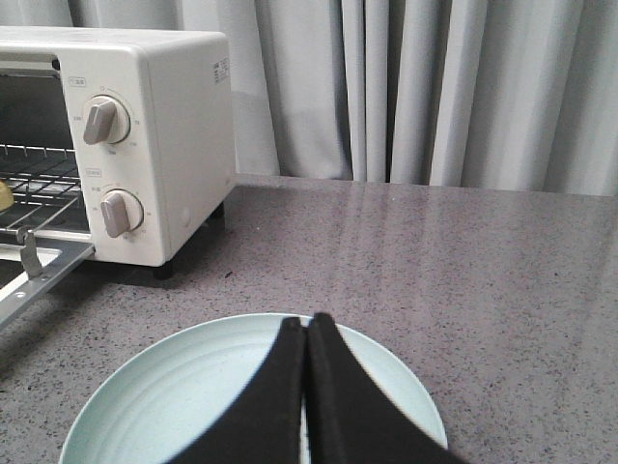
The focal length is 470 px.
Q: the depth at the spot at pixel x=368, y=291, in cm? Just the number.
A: 42.5
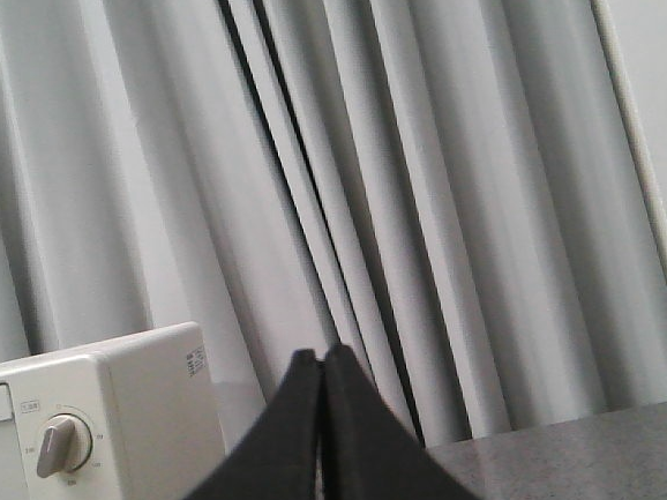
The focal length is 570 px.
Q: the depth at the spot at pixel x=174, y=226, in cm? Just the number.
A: 71.7
